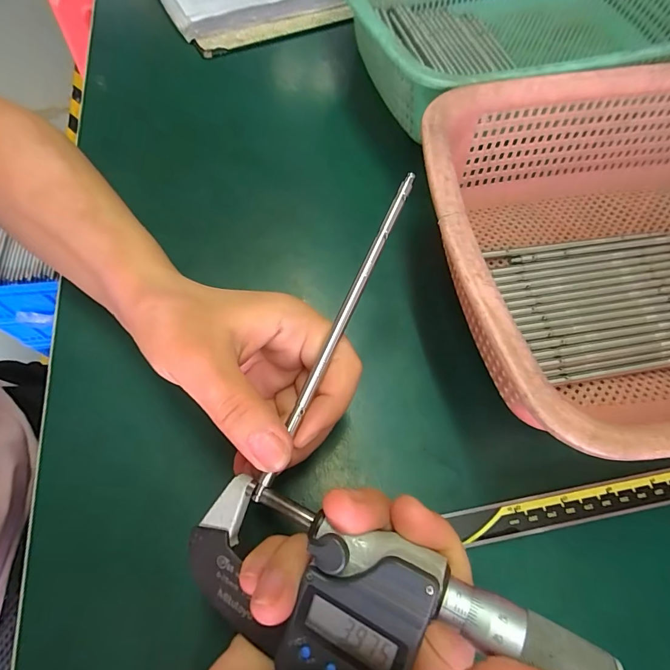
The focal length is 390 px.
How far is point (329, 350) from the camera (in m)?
0.171
